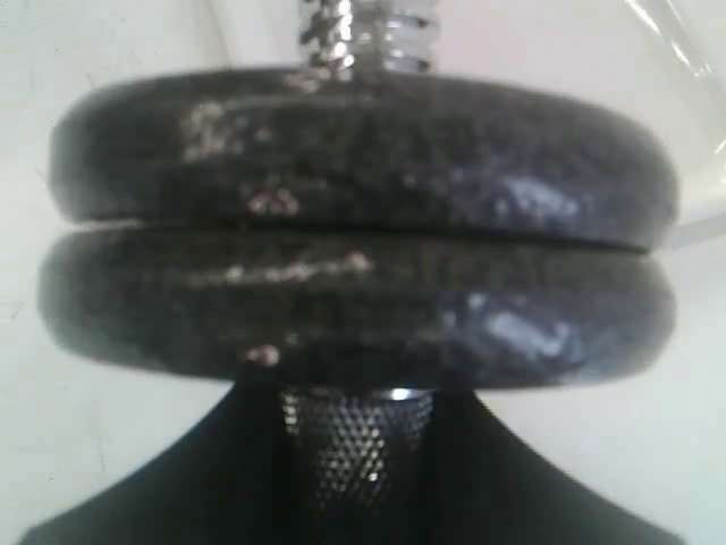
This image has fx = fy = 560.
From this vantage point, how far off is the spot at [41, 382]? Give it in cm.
Depth: 16.9 centimetres.

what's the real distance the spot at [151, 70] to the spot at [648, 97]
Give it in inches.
It comes to 8.4 inches.

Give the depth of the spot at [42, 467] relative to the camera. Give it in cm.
Approximately 15.9 centimetres.

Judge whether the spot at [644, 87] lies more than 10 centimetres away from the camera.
Yes

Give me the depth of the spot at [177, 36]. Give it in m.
It's about 0.228 metres away.

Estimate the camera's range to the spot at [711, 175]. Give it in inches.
Somewhere near 9.3 inches.

